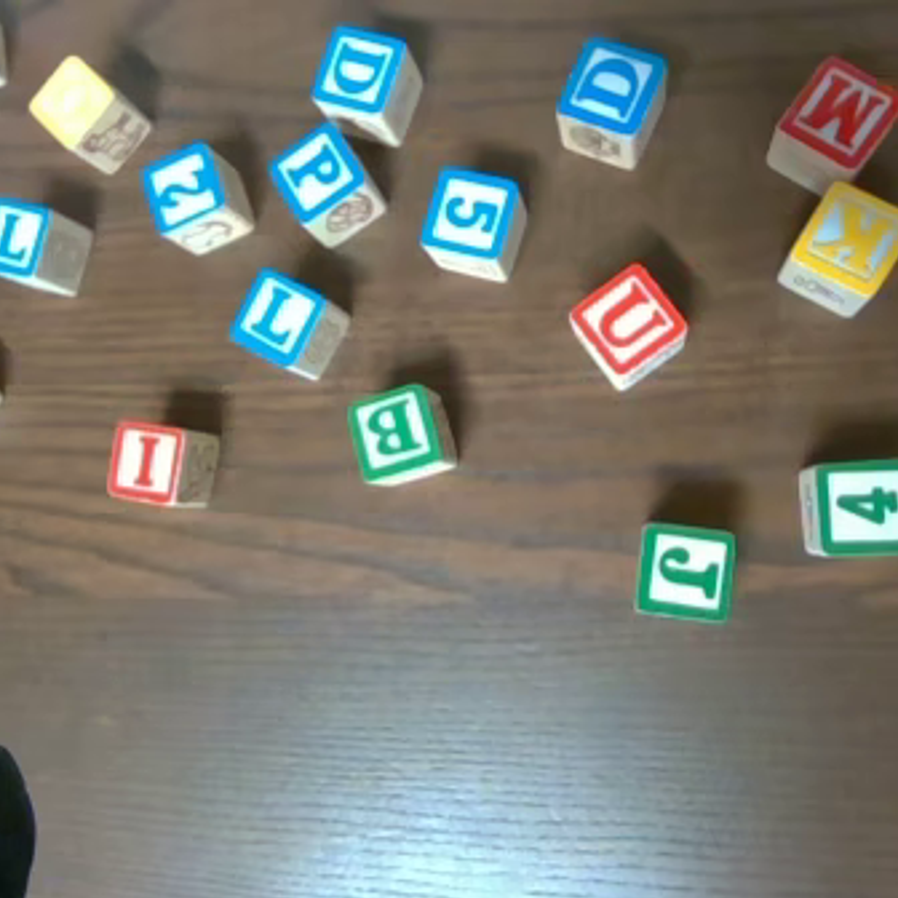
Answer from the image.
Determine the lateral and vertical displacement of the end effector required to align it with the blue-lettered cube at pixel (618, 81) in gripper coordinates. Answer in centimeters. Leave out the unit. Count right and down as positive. (6.1, -7.1)
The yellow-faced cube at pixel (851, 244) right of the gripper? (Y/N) Y
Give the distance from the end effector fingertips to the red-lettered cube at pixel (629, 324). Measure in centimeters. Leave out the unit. 23.0
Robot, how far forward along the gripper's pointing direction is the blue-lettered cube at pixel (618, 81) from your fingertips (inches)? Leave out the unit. 10.3
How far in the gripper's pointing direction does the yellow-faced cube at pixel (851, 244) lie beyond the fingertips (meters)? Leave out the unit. 0.219
